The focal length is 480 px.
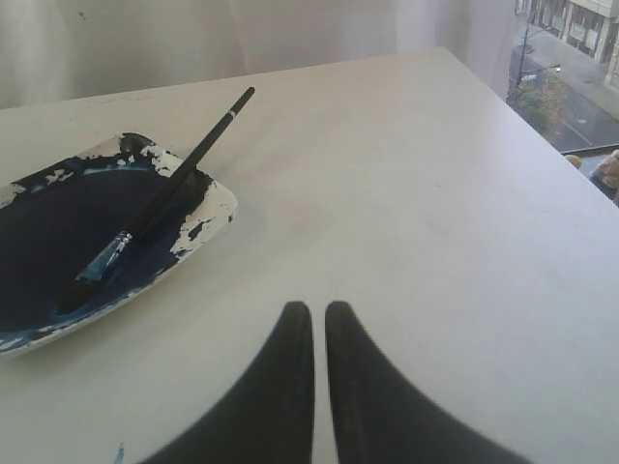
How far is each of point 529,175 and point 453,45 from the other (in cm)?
41.7

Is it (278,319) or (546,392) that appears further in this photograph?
(278,319)

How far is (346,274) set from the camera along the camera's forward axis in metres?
0.354

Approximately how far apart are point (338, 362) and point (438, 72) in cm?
62.6

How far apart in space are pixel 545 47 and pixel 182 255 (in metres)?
2.900

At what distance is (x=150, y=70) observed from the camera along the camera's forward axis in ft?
2.518

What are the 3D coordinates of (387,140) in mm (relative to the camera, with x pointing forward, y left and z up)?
(514, -85, 76)

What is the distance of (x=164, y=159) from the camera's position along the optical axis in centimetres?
47.5

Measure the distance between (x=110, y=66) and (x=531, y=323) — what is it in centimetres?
70.8

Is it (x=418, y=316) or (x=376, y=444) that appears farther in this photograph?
(x=418, y=316)

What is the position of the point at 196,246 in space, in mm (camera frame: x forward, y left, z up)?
(362, 85, -26)

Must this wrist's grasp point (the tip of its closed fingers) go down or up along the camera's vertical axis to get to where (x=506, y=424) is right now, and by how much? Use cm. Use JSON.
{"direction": "down", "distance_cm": 7.8}

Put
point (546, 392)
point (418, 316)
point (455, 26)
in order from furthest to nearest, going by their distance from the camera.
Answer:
point (455, 26), point (418, 316), point (546, 392)

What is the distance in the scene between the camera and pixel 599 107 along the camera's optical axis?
2218mm

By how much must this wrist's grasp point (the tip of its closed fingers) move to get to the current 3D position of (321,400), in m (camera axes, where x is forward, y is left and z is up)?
(0.156, -0.006, -0.075)

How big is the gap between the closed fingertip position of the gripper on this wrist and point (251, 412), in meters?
0.048

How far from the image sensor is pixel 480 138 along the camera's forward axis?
49.7 centimetres

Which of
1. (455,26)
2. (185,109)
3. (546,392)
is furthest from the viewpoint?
(455,26)

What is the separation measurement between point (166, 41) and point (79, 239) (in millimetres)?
437

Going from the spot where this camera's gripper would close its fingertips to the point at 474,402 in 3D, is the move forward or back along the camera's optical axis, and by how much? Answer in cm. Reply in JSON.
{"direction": "forward", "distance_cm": 14.4}

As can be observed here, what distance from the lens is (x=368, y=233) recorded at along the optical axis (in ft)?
1.279

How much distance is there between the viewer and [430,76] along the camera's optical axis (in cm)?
64.4

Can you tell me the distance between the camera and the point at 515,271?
0.339 m

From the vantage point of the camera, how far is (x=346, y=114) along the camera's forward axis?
57.7 cm

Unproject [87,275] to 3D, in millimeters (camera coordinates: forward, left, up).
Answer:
(356, 164, -48)

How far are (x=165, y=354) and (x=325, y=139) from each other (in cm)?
30.0

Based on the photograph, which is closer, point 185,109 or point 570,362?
point 570,362
